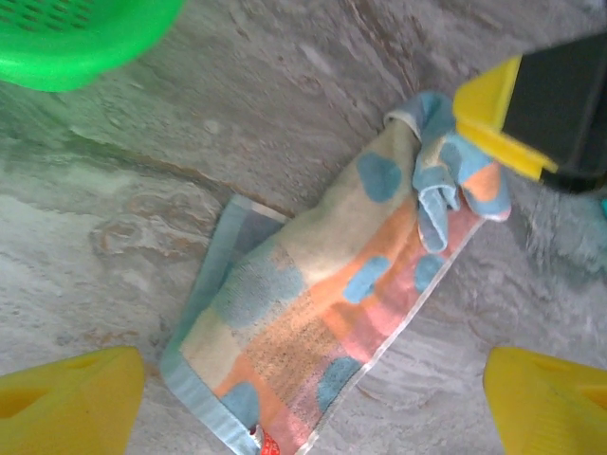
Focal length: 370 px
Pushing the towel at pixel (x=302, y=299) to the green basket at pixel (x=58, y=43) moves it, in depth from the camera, closer
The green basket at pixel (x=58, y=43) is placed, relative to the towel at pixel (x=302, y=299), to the left in this shot.
